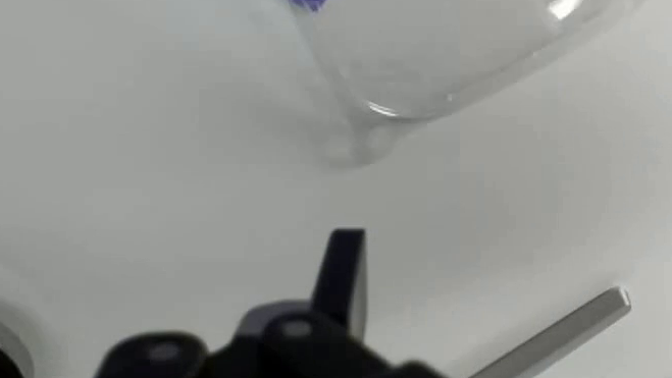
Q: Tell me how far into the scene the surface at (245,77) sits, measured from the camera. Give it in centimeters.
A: I'd estimate 34.7 cm.
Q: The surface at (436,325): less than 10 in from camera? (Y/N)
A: N
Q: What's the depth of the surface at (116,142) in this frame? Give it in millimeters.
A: 351 mm.
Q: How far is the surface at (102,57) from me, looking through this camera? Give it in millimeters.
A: The camera is 331 mm from the surface at (102,57).
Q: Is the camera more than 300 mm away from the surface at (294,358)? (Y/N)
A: N
